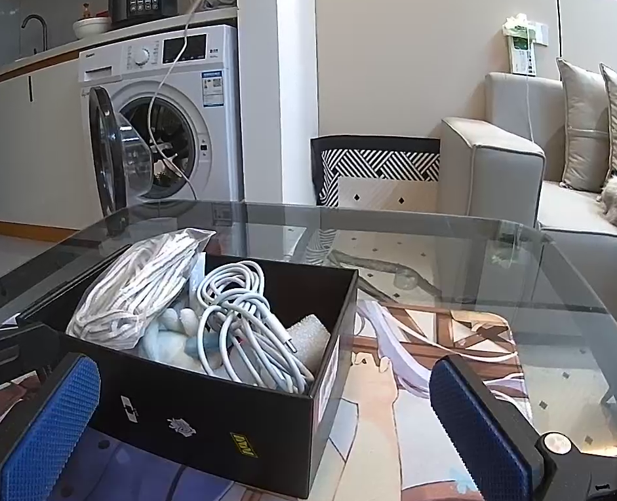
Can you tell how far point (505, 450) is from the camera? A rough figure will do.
0.07 m
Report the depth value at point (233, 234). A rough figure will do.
0.58 m
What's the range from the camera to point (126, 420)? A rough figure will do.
0.19 m
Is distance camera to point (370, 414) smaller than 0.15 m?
Nope
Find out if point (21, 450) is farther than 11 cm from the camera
Nope
